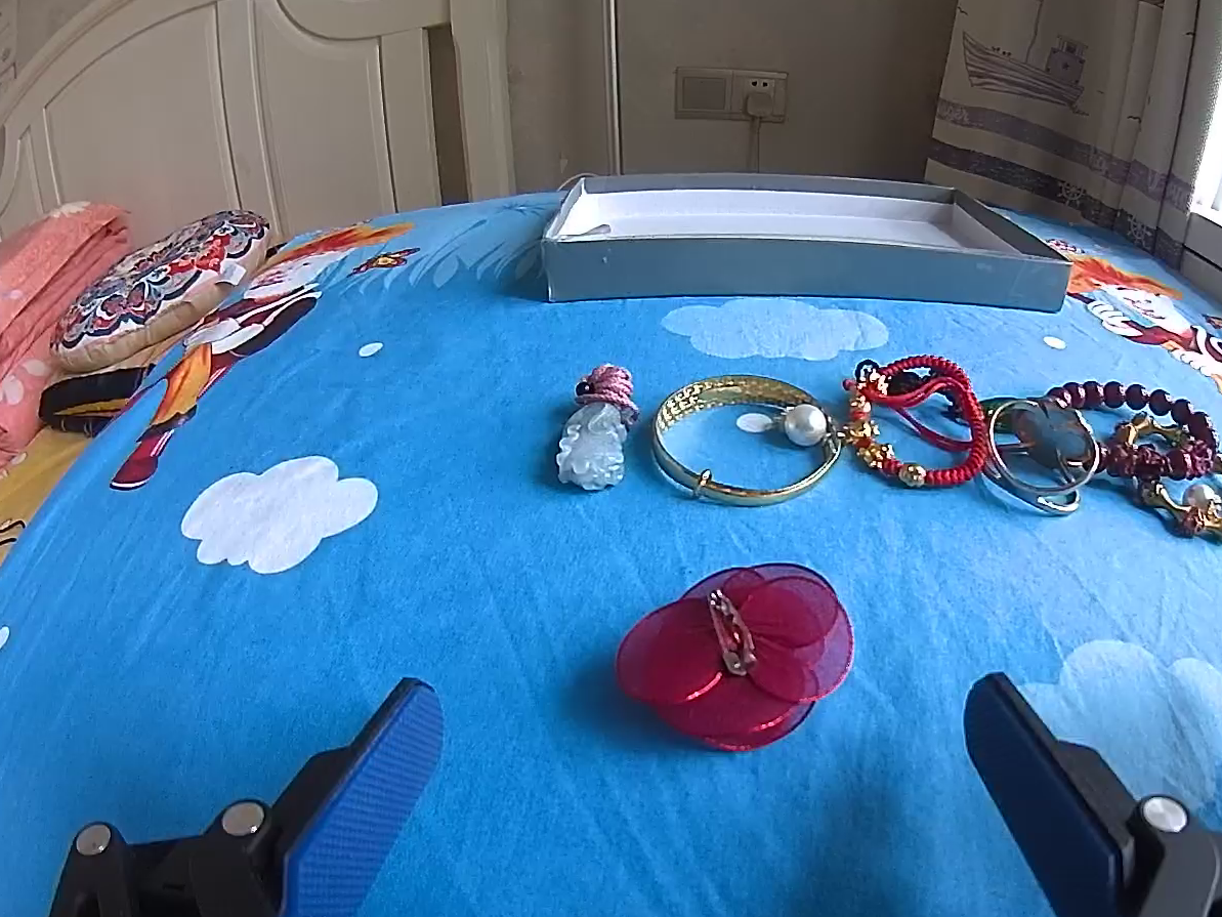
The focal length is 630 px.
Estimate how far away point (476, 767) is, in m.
0.123
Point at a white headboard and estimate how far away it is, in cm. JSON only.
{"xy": [328, 94], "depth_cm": 72.3}
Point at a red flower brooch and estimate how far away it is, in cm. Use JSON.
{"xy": [732, 663], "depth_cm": 12.1}
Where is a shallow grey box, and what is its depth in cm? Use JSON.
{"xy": [744, 214], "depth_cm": 42.5}
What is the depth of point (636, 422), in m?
0.219
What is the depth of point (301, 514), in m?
0.182
